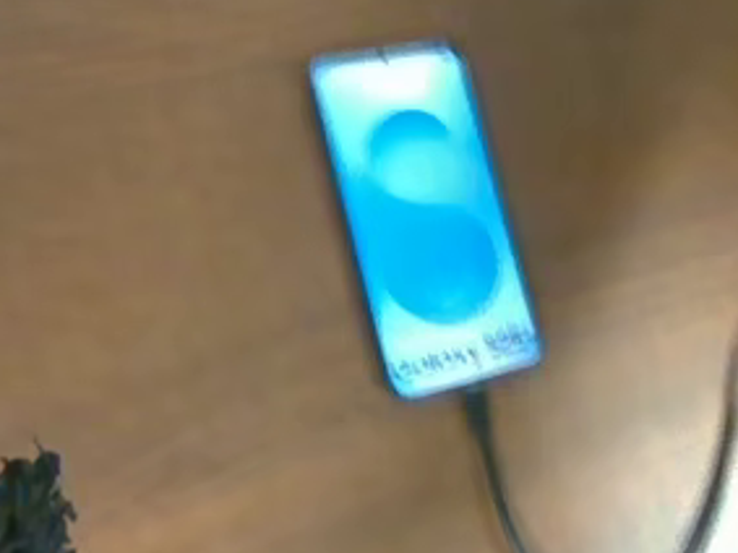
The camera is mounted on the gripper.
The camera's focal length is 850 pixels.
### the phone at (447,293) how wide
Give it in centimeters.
7.1 centimetres

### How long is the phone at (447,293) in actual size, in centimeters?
16.3 centimetres

